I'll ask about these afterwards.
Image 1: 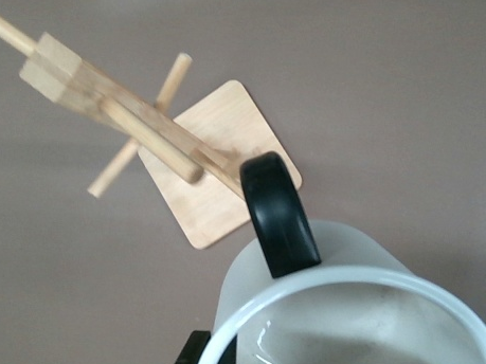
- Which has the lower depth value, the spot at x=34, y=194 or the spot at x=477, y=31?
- the spot at x=477, y=31
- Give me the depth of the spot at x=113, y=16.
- 575 mm
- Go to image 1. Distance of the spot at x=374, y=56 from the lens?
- 507 mm
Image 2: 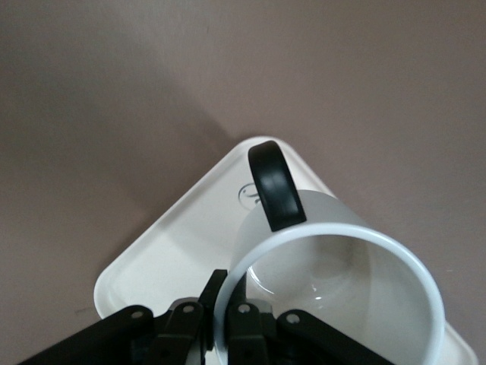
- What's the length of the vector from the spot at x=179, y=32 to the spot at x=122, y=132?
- 97 mm
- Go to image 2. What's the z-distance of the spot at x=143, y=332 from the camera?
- 105 mm
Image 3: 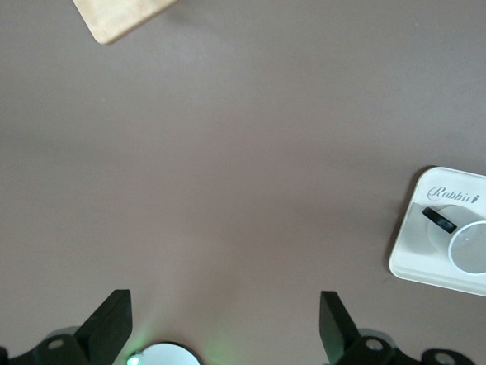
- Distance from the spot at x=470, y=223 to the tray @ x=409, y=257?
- 143 mm
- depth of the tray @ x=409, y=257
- 594 mm
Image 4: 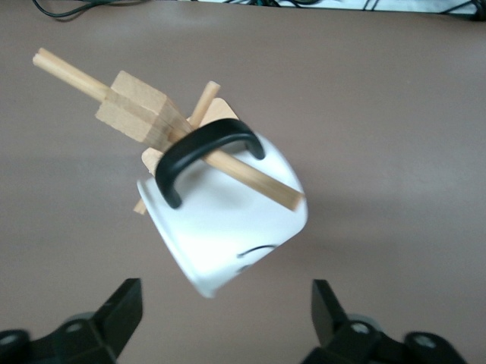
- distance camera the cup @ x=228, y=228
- 178 mm
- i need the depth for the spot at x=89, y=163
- 470 mm
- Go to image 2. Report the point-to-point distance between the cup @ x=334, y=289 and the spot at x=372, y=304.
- 36 mm
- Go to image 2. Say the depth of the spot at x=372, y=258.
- 168 mm
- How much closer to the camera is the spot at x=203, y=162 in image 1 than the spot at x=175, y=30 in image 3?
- 157 mm
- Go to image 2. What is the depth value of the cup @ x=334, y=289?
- 195 mm
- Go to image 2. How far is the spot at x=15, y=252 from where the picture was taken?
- 261 mm
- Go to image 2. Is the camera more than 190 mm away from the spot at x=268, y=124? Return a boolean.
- true
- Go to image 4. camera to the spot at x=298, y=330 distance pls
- 466 mm
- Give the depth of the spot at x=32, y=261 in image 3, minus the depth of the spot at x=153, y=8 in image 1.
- 105 mm
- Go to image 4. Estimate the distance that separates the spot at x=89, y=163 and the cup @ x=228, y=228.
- 383 mm
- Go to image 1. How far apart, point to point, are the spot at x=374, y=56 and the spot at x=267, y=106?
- 140 mm
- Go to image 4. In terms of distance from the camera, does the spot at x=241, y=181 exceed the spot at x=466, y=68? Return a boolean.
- false
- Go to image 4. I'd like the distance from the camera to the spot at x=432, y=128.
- 475 mm
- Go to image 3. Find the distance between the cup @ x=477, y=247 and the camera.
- 544 mm
